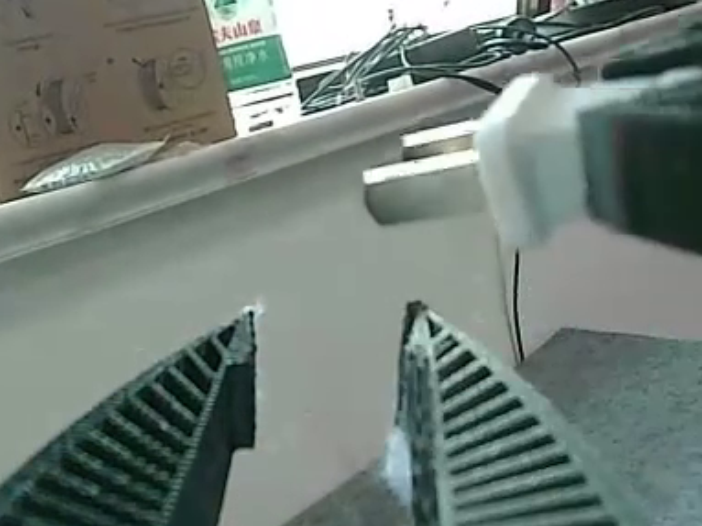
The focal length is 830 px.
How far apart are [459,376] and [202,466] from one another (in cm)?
3.6

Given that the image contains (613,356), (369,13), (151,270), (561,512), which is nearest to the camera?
(561,512)

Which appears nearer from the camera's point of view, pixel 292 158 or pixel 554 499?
pixel 554 499

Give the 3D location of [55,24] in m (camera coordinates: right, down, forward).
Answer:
(-0.213, -0.172, 0.578)

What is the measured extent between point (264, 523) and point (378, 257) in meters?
0.206

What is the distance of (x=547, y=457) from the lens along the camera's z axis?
97mm

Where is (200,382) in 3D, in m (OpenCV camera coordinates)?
(-0.021, 0.017, 0.115)

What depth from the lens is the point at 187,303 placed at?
0.537 m

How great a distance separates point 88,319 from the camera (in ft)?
1.633

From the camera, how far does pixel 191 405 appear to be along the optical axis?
0.357ft

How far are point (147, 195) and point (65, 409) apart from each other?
0.137m

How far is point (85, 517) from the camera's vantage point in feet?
0.291

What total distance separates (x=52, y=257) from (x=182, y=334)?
98mm

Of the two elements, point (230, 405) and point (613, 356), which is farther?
point (613, 356)

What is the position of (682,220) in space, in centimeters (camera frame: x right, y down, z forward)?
(4.0, -0.5, 10.4)

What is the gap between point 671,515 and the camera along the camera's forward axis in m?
0.504

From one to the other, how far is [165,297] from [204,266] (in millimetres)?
34

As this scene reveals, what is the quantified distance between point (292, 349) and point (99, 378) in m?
0.139

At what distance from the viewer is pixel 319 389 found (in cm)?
59.4

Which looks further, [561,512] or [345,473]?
[345,473]

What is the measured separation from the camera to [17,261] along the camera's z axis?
47.4 centimetres

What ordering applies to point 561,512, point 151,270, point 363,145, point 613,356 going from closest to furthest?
point 561,512 < point 151,270 < point 363,145 < point 613,356

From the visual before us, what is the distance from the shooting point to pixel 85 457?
0.314 ft
